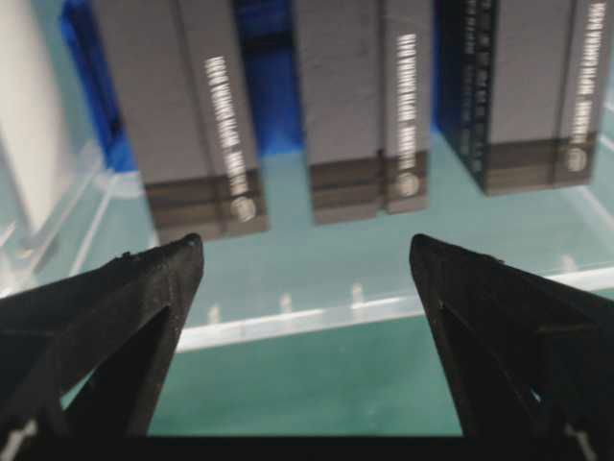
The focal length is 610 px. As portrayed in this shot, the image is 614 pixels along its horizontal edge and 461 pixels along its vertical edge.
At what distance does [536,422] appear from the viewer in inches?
3.62

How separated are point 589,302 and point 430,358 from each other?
39.2 centimetres

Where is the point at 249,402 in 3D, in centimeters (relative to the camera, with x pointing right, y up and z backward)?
(-3.8, -14.2, -49.1)

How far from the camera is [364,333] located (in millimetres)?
463

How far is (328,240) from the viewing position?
12.40 inches

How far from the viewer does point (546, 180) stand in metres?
0.285

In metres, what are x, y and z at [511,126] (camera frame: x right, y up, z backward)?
(0.095, 0.044, -0.271)

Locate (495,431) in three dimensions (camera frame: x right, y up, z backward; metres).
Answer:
(0.039, -0.041, -0.120)

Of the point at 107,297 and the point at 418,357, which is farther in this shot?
the point at 418,357

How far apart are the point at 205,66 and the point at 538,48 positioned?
0.138 metres

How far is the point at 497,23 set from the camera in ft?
0.815

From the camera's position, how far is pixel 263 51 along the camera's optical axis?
1.098ft

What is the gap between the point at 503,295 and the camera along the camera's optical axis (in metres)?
0.111

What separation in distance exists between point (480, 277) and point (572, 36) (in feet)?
0.579

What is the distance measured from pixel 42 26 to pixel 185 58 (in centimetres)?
8.0

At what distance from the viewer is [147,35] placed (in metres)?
0.241

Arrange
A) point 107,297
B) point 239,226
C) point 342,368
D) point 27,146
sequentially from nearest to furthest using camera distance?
point 107,297, point 27,146, point 239,226, point 342,368

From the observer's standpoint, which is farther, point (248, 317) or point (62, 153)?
point (62, 153)

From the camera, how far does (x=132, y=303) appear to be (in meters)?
0.120

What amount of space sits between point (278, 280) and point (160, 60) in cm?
10.7

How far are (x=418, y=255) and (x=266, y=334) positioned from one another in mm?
117

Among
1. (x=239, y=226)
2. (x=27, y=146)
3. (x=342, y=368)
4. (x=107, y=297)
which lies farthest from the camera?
(x=342, y=368)
